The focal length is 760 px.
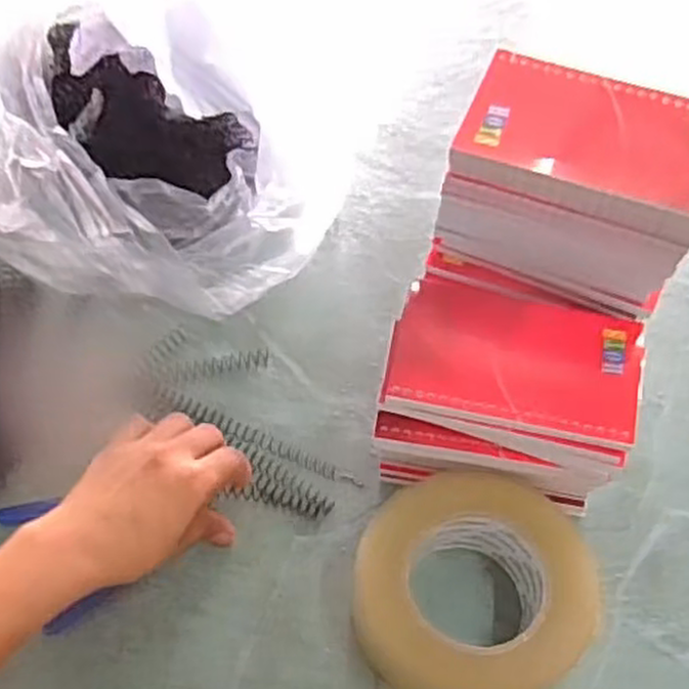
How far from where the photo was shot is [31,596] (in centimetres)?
33.9

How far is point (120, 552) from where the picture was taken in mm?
362

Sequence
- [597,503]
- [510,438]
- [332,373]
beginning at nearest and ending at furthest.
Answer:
[510,438] → [597,503] → [332,373]

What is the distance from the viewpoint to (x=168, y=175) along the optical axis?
1.871 feet

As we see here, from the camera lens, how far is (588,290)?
1.536 feet

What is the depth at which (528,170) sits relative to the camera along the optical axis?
1.379ft

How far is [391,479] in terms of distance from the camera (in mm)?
476

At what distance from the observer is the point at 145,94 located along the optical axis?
0.611 meters

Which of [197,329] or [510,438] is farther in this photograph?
[197,329]

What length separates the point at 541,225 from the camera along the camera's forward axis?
0.446m

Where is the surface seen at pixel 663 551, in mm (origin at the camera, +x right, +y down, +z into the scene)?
(199, 131, 459)

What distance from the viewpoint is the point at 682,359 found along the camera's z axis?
549mm

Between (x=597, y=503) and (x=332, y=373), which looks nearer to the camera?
(x=597, y=503)

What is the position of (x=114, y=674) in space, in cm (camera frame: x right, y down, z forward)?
(-13.5, 19.2, 40.3)

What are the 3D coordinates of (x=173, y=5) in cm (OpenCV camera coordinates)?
(-10.8, -19.9, 53.3)

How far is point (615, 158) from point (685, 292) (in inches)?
8.00

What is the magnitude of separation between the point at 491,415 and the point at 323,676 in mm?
176

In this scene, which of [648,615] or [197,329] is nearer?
[648,615]

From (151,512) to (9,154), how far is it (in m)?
0.248

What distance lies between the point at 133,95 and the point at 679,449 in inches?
18.10

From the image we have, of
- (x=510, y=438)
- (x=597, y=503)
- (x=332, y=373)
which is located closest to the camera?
(x=510, y=438)

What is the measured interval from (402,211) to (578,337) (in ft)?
0.727

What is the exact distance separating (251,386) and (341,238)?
0.475 feet
